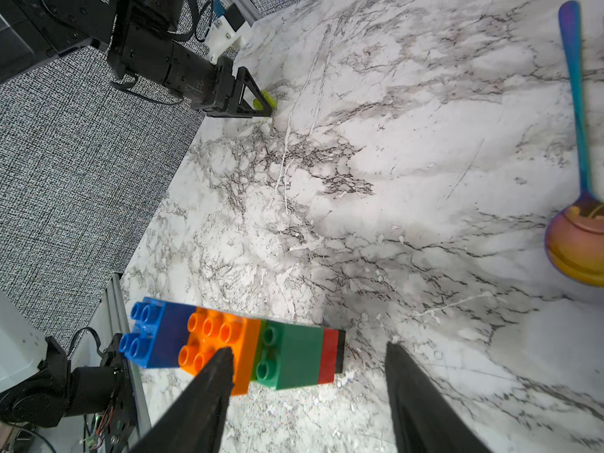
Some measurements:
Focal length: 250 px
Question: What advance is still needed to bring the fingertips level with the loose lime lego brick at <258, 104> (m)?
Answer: 0.387 metres

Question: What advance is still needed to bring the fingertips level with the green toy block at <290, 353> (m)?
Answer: 0.036 metres

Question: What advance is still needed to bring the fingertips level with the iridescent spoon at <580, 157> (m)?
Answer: 0.101 metres

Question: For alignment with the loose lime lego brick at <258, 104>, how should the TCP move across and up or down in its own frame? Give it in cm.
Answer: 8.4 centimetres to the left / 6.0 centimetres up

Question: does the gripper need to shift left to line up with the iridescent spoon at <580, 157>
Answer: no

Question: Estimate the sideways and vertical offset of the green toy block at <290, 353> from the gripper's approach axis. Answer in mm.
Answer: 10 millimetres to the left / 41 millimetres down

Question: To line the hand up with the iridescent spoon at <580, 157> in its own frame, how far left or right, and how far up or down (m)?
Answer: 0.175 metres to the right / 0.049 metres up

